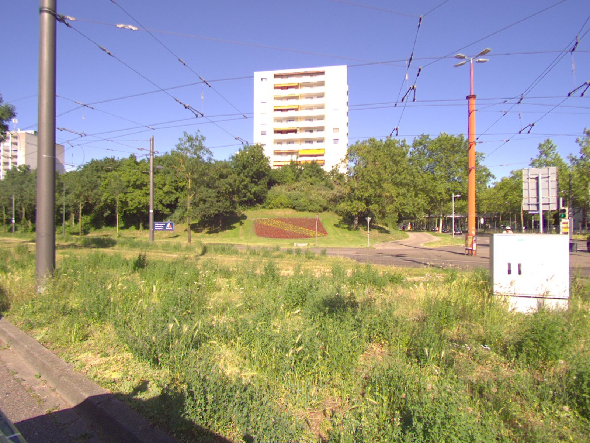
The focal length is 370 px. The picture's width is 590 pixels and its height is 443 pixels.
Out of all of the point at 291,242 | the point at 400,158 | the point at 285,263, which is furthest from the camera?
the point at 400,158

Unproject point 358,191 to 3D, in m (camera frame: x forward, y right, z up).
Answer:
(47.65, 8.13, 3.76)

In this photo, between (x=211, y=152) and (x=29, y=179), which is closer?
(x=211, y=152)

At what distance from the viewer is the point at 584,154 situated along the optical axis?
4643 cm

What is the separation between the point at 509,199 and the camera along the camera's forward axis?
220 ft

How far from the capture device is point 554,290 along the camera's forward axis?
6.58m

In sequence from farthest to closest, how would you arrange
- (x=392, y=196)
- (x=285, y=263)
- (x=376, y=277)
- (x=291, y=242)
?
(x=392, y=196) → (x=291, y=242) → (x=285, y=263) → (x=376, y=277)

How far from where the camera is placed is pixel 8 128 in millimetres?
15046

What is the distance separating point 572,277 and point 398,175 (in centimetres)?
6942

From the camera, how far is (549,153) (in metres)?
56.5

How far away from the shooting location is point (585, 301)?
6.47 metres

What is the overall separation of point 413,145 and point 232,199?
132 feet

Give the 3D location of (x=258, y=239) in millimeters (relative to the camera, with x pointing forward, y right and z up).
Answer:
(42826, -4303, -1995)

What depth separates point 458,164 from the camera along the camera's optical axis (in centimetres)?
6970

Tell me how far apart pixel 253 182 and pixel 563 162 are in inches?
1785

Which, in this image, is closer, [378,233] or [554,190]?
[554,190]

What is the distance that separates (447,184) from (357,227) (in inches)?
1215

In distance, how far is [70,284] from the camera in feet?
22.5

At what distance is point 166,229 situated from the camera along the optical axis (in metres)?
45.0

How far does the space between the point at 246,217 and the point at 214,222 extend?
177 inches

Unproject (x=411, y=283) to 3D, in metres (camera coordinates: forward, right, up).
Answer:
(10.12, 3.13, -1.61)

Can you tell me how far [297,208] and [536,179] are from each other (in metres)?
29.8

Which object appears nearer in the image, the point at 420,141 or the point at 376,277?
the point at 376,277
